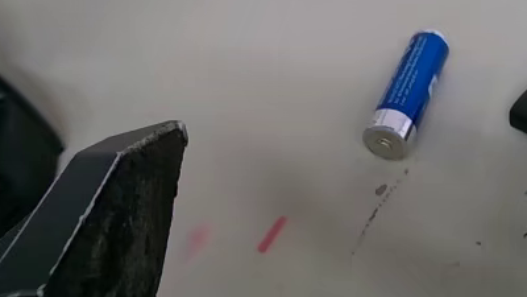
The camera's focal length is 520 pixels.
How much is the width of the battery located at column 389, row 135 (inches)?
Somewhere near 0.5 inches.
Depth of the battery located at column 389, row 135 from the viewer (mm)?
Approximately 148 millimeters.
